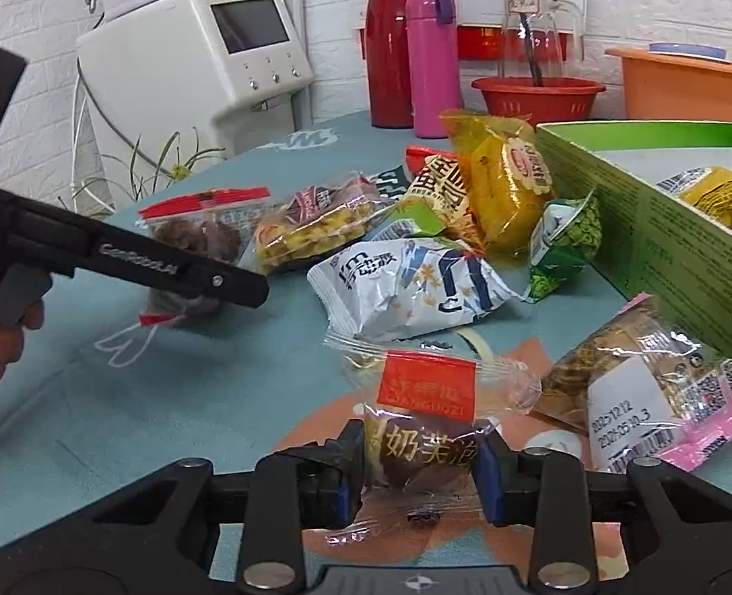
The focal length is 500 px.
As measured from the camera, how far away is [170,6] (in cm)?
67.8

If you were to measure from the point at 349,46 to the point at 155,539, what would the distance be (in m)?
0.90

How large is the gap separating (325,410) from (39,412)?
0.17 m

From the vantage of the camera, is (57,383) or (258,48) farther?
(258,48)

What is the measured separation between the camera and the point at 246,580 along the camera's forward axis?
0.06 meters

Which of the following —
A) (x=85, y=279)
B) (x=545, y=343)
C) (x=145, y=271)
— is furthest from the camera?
(x=85, y=279)

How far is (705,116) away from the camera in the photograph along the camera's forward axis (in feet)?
1.30

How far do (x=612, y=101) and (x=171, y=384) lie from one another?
2.310 feet

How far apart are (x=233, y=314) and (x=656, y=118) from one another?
17.87 inches

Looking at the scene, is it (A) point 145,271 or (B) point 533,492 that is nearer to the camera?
(B) point 533,492

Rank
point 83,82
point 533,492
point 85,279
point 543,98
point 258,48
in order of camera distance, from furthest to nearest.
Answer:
point 83,82
point 258,48
point 543,98
point 85,279
point 533,492

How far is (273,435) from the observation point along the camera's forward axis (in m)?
0.20

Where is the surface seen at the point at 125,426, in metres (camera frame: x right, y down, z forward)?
(-0.115, 0.059, 0.212)

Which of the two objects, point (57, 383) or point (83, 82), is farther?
point (83, 82)

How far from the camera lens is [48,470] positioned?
0.19m

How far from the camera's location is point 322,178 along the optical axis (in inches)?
20.03

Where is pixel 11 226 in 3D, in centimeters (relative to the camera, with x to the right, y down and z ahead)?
(-12.6, -2.6, 14.4)

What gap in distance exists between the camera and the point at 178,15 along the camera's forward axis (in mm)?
679

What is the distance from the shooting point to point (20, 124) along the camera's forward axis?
839mm

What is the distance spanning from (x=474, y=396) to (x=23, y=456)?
8.66 inches

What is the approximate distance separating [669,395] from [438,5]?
540 millimetres

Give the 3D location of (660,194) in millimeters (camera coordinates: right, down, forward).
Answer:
(131, -48, 195)

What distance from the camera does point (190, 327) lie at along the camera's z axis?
0.28 meters
